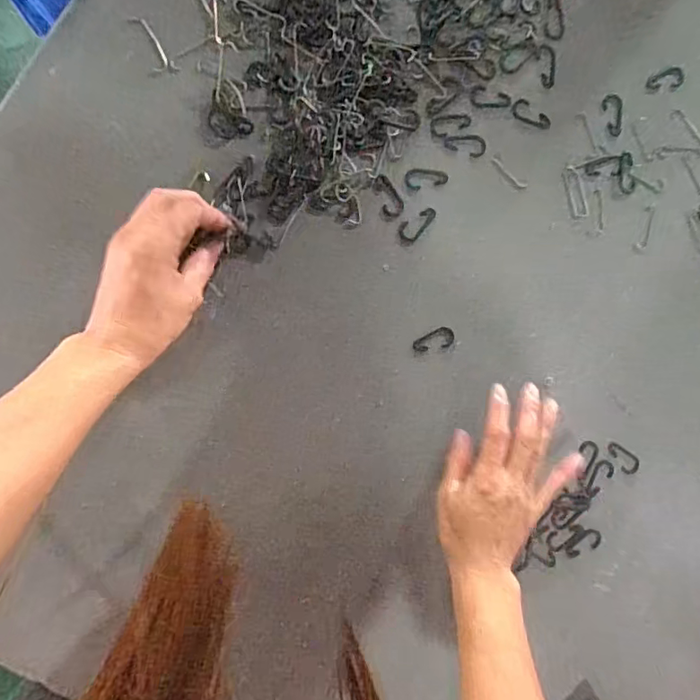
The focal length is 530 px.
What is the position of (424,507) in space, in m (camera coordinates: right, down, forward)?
(0.065, 0.137, 0.458)

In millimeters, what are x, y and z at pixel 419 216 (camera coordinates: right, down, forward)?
(59, -114, 448)

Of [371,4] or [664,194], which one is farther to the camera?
[664,194]

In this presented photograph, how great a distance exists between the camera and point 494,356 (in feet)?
1.534

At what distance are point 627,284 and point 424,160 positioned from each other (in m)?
0.218

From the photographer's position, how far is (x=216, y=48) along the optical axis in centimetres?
41.7

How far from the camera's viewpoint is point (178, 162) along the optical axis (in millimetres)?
417

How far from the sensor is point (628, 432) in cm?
48.4

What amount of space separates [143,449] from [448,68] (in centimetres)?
40.7

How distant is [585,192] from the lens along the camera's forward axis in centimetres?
46.8

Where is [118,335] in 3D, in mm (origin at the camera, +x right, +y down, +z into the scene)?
(-142, -9, 324)

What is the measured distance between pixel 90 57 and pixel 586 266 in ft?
1.461

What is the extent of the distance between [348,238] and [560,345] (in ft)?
0.705

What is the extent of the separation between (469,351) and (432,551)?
0.581 ft

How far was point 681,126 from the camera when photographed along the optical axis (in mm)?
479

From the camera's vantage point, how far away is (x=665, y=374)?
0.485m

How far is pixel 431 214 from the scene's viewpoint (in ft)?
1.471

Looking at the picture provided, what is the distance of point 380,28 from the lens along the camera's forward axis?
1.428 feet

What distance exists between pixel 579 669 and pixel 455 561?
0.664 ft

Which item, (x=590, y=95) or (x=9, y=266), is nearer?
(x=9, y=266)
